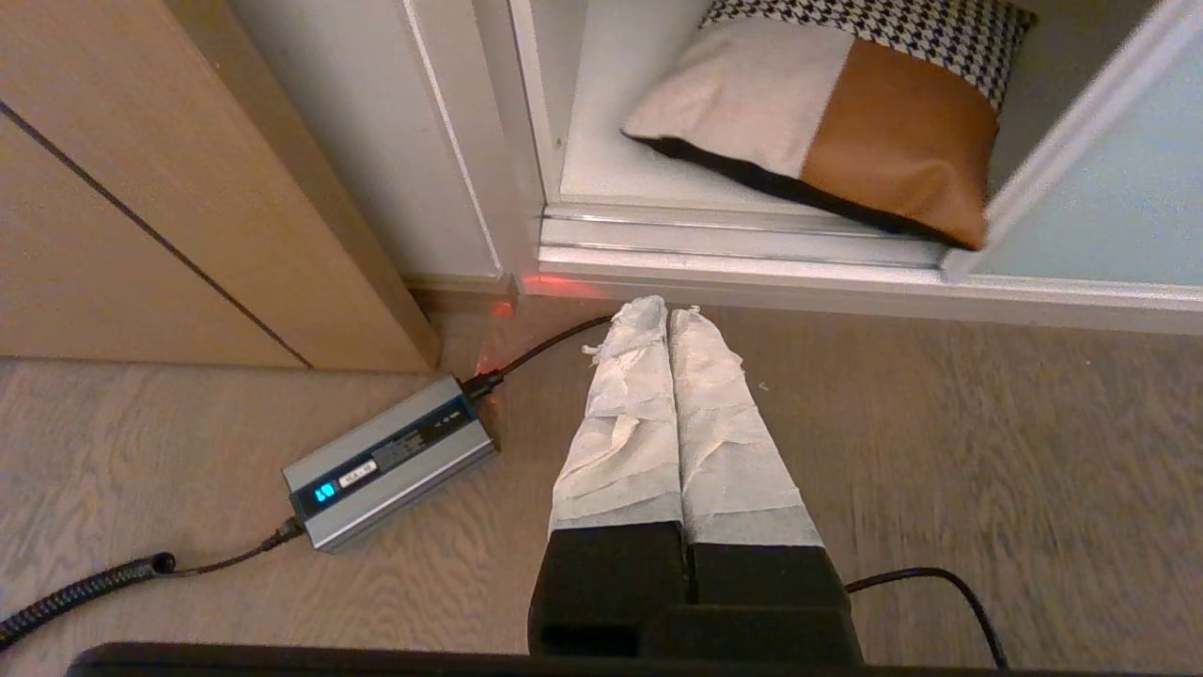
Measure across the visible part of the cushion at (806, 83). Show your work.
True span ≈ 36.7 cm
Opposite edges: (681, 55), (997, 127)
Apparent span = √((997 − 681)² + (127 − 55)²) = 324 px
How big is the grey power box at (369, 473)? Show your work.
True span ≈ 21.1 cm
Opposite edges: (298, 516), (474, 412)
Apparent span = √((474 − 298)² + (516 − 412)²) = 204 px
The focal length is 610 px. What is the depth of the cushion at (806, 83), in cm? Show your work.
Depth = focal length × true span ÷ apparent span = 610 × 36.7 ÷ 324 = 69.1 cm
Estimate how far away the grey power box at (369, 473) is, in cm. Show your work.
Depth = focal length × true span ÷ apparent span = 610 × 21.1 ÷ 204 = 63.1 cm
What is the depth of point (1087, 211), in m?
0.600
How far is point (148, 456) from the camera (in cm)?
72.9
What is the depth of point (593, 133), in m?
0.827
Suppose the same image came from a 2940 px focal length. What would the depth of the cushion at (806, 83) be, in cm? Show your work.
Depth = focal length × true span ÷ apparent span = 2940 × 36.7 ÷ 324 = 333.0 cm
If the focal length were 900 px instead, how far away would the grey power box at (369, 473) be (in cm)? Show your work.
Depth = focal length × true span ÷ apparent span = 900 × 21.1 ÷ 204 = 93.1 cm
